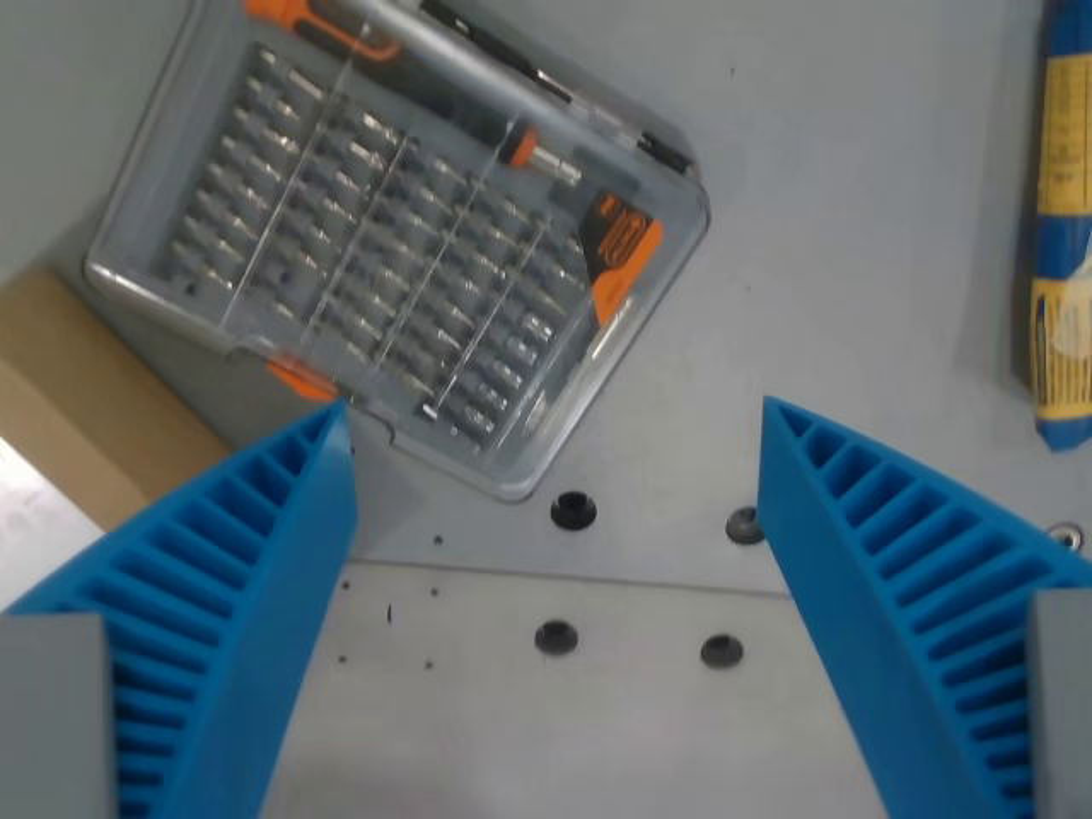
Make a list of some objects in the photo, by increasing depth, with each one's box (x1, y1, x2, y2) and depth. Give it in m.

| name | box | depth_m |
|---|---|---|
| brown cardboard box | [0, 271, 229, 531] | 0.332 |
| clear plastic screwdriver set | [87, 0, 708, 500] | 0.338 |

